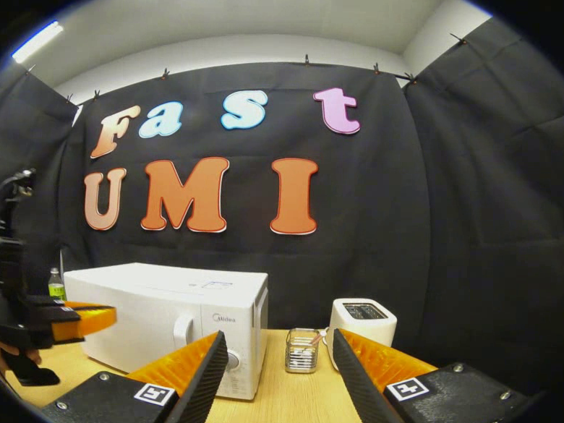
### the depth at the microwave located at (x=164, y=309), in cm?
28 cm

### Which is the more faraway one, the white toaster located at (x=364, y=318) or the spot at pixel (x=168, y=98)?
the spot at pixel (x=168, y=98)

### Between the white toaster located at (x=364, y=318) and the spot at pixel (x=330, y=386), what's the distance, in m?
0.18 m

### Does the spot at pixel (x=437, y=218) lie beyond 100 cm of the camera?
no

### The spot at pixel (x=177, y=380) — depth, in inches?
3 in

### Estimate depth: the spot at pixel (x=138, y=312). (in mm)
280 mm

